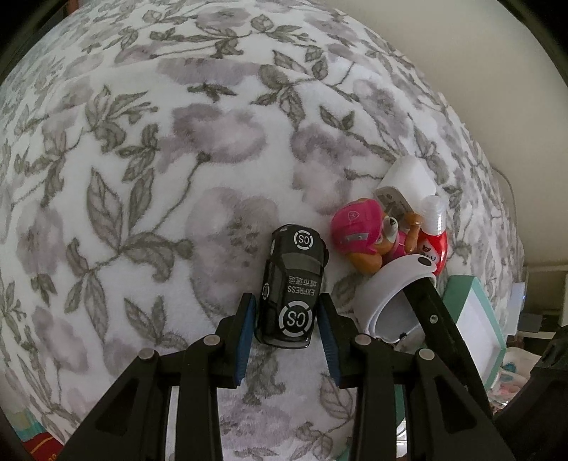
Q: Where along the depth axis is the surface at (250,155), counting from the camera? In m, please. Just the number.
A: 0.131
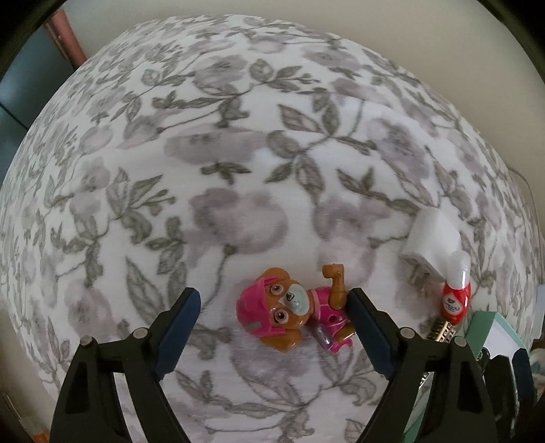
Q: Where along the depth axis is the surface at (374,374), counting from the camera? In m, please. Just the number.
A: 0.120
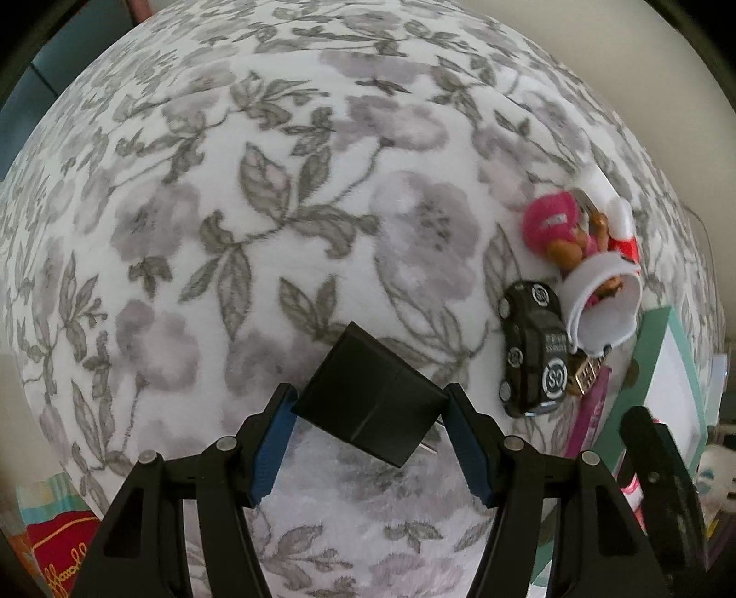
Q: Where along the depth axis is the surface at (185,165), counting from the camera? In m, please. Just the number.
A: 0.133
